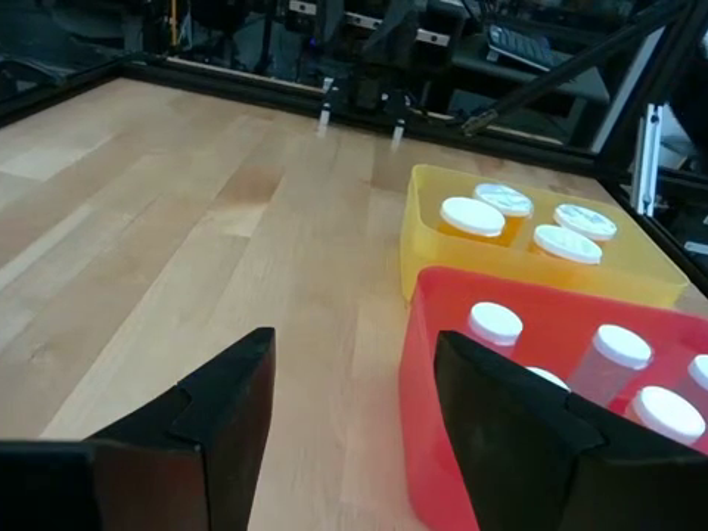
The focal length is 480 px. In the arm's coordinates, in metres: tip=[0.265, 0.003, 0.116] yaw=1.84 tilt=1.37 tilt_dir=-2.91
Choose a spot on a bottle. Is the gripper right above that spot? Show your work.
Bottle: at (615, 359)
Going straight down, the gripper lands: below the image
Offset right in the image ≈ 0.158 m
Offset up in the image ≈ 0.100 m
Image right, in the arm's axes = (cos(yaw), sin(yaw)) = (cos(1.84), sin(1.84)) = (-0.266, 0.964)
Image up, in the arm's axes = (-sin(yaw), cos(yaw)) = (-0.964, -0.266)
Move = offset right × image right + offset up × image up = 0.158 × (-0.266, 0.964) + 0.100 × (-0.964, -0.266) = (-0.138, 0.126) m
Target = tip + move = (0.265, 0.003) + (-0.138, 0.126) = (0.127, 0.129) m
Distance to move = √((-0.138)² + 0.126²) = 0.187 m
Lined up (within 0.02 m)? 0.187 ≥ 0.02, so no
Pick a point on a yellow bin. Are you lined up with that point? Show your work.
Yellow bin: at (636, 278)
Going straight down, the gripper lands: below the image
Offset right in the image ≈ 0.211 m
Offset up in the image ≈ 0.175 m
Image right, in the arm's axes = (cos(yaw), sin(yaw)) = (cos(1.84), sin(1.84)) = (-0.266, 0.964)
Image up, in the arm's axes = (-sin(yaw), cos(yaw)) = (-0.964, -0.266)
Move = offset right × image right + offset up × image up = 0.211 × (-0.266, 0.964) + 0.175 × (-0.964, -0.266) = (-0.225, 0.157) m
Target = tip + move = (0.265, 0.003) + (-0.225, 0.157) = (0.040, 0.160) m
Distance to move = √((-0.225)² + 0.157²) = 0.274 m
Lined up (within 0.02 m)? 0.274 ≥ 0.02, so no
